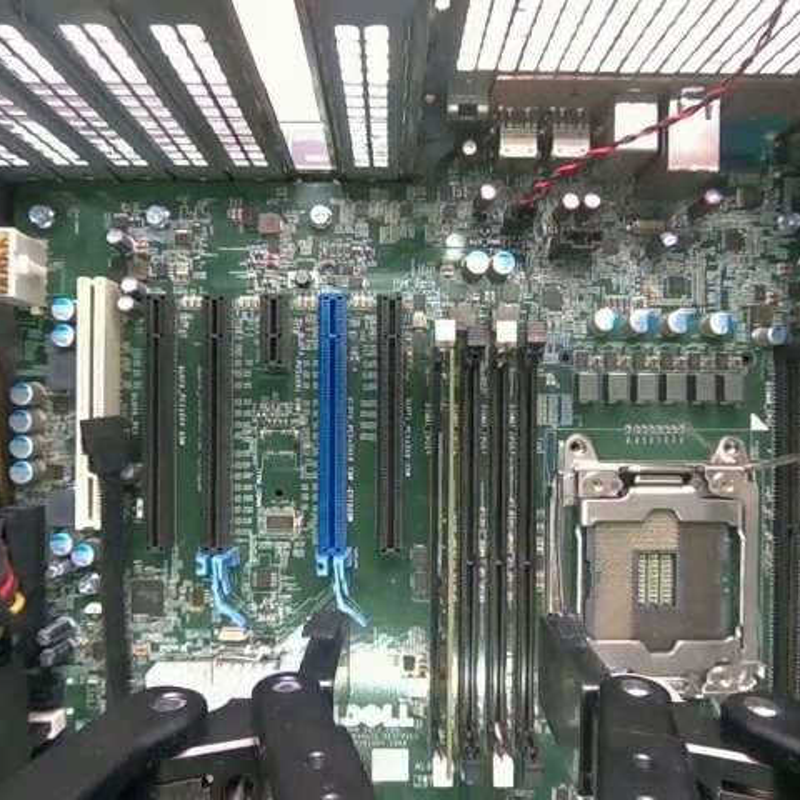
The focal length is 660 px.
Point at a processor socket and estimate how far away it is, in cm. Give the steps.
Pixel: (664, 532)
Endpoints: (575, 566), (758, 559)
Span in the image = √((758 − 575)² + (566 − 559)²) = 183 px
Actual span ≈ 6.7 cm
Depth = focal length × actual span ÷ span in the image = 660 × 6.7 ÷ 183 = 24.2 cm
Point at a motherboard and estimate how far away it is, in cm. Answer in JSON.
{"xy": [439, 415], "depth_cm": 23.5}
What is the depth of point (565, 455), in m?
0.23
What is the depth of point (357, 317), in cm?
23.6
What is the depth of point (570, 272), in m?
0.24
